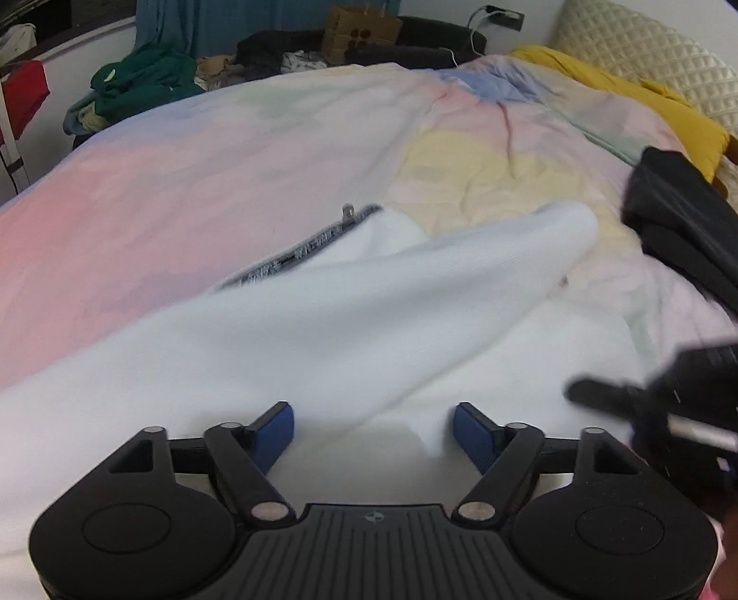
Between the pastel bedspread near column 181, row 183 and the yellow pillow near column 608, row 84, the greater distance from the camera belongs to the yellow pillow.
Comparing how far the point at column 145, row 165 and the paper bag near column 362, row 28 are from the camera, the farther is the paper bag near column 362, row 28.
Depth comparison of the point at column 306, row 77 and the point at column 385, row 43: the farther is the point at column 385, row 43.
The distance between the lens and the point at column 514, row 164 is 39.9 centimeters.
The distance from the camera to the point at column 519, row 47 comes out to 95.2 centimeters.
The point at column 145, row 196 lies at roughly 27.1 centimeters from the camera.
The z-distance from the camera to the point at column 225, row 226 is 25.4 centimeters.
